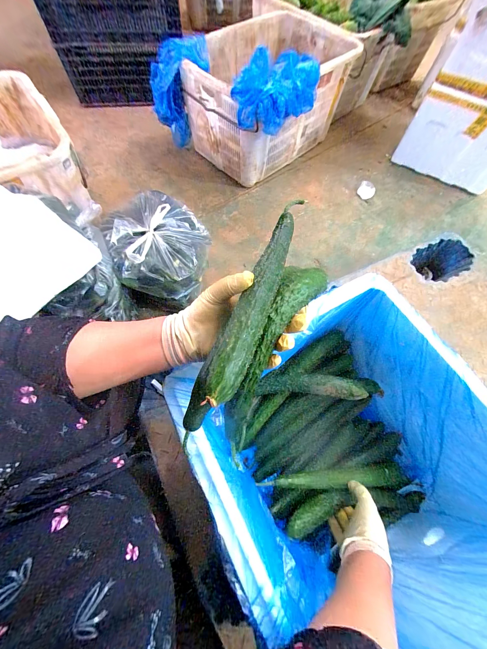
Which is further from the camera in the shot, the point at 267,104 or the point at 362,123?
the point at 362,123

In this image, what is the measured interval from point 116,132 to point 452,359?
1.617 metres

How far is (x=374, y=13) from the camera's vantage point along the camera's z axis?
1032 millimetres

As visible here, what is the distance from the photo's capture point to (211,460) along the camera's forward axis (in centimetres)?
30.1

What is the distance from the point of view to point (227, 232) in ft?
3.460

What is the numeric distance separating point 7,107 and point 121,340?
1064mm

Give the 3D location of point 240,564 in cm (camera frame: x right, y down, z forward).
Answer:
(-0.3, 26.0, 26.7)

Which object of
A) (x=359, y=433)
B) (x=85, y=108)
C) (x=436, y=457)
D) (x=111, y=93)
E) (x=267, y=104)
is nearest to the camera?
(x=436, y=457)

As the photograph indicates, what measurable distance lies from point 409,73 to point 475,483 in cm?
232.8

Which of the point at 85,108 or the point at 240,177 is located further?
the point at 85,108

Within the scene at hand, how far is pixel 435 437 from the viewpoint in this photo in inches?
17.59

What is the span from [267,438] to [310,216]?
96.0 cm

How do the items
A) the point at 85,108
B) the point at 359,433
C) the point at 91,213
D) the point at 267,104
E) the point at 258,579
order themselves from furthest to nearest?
the point at 85,108 > the point at 267,104 > the point at 91,213 > the point at 359,433 > the point at 258,579

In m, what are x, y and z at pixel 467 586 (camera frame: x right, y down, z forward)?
(0.293, 0.342, 0.322)

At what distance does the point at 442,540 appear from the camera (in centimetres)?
42.5

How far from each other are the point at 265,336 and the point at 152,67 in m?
1.184

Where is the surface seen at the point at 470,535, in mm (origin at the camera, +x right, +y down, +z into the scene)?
(373, 346, 405)

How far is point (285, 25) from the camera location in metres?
1.025

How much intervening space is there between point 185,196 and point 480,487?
1.254 m

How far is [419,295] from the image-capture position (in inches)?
30.98

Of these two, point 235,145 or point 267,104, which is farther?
point 235,145

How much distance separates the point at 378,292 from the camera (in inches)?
16.37

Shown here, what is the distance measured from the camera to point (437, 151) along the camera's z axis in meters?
1.144
